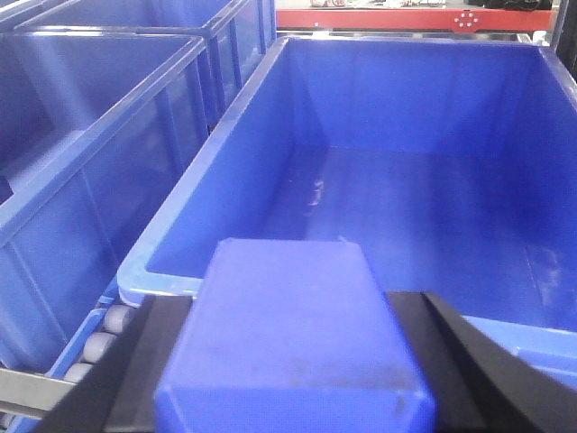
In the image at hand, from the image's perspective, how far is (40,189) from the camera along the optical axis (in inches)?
14.53

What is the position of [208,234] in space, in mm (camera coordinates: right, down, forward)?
(-69, 28, 387)

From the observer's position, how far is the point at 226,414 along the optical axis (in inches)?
2.49

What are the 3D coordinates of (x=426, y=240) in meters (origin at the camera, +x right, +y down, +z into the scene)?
(0.164, 0.046, 0.534)

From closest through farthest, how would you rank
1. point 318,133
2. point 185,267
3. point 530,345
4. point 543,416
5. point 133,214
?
point 543,416
point 530,345
point 185,267
point 133,214
point 318,133

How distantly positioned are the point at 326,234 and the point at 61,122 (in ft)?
1.79

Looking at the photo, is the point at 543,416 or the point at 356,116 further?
the point at 356,116

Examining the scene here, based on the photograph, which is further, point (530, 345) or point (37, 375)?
point (37, 375)

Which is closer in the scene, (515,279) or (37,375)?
(37,375)

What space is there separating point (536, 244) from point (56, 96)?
0.76 metres

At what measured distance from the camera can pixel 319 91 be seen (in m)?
0.66

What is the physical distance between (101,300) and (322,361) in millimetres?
469

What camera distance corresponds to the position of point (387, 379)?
66 millimetres

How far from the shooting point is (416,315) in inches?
4.13

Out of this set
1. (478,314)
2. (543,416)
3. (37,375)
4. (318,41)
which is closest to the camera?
(543,416)

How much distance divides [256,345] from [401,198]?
0.55 m

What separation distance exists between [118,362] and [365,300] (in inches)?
1.90

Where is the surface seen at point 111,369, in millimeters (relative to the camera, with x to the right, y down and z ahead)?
(-32, 31, 82)

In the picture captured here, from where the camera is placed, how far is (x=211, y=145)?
15.94 inches

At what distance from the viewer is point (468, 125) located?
641 millimetres

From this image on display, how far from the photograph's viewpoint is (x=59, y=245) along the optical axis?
40.7 cm

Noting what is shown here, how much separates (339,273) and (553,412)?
1.75 inches

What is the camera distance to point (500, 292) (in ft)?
1.53
